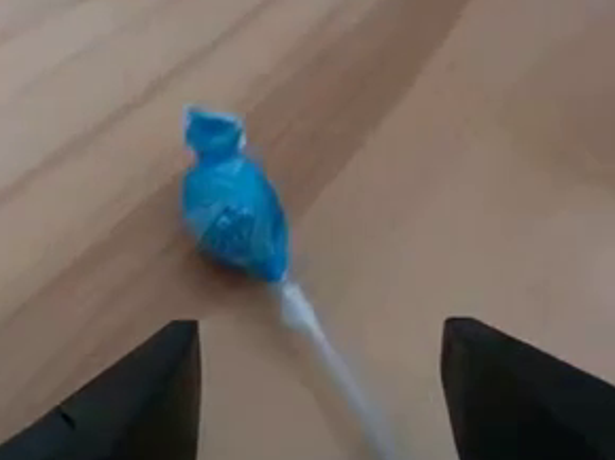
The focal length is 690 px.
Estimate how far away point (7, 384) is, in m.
0.119
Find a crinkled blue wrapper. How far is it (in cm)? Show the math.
Pixel: (230, 202)
Endpoints: (235, 117), (235, 266)
Span in the image = 266 - 117 = 149 px
Physical span: about 3.0 cm
Depth = focal length * physical span / span in the image = 690 * 3.0 / 149 = 13.9 cm
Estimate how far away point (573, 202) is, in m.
0.158
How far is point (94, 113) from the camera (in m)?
0.161
